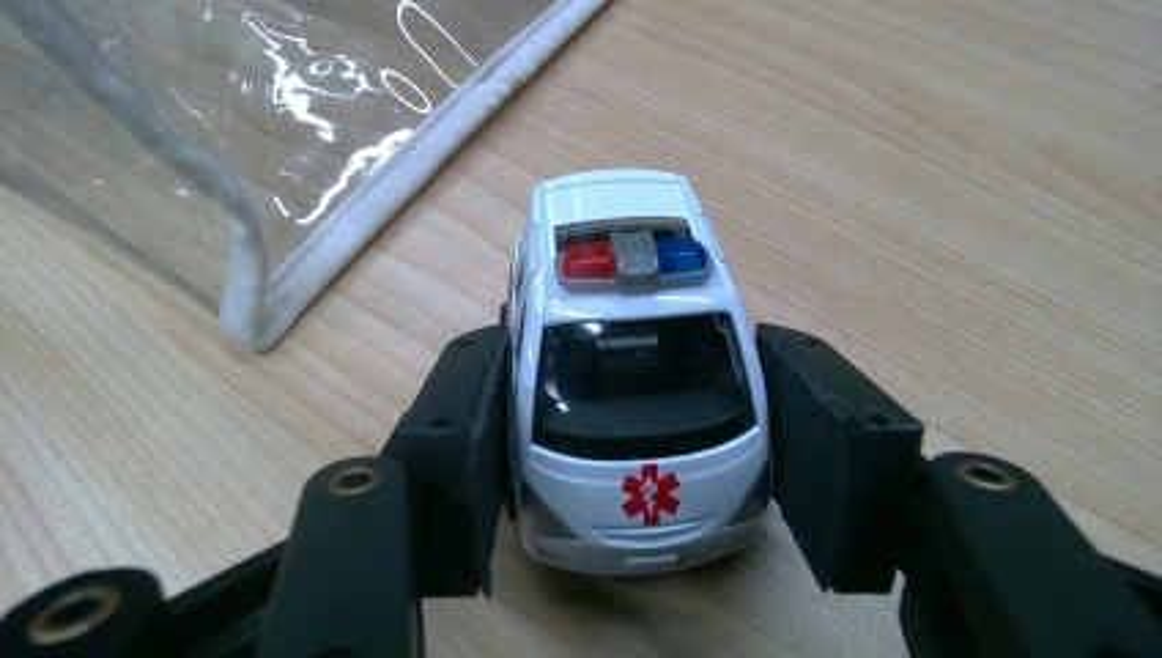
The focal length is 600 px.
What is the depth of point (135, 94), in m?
0.087
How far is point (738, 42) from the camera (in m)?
0.192
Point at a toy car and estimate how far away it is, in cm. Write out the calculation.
Pixel: (639, 393)
Edges: (515, 378), (758, 363)
Apparent size = sqrt((758 - 515)**2 + (378 - 363)**2) = 243 px
Actual size ~ 3.3 cm
Depth = focal length * actual size / apparent size = 600 * 3.3 / 243 = 8.1 cm
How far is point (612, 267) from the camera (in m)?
0.085
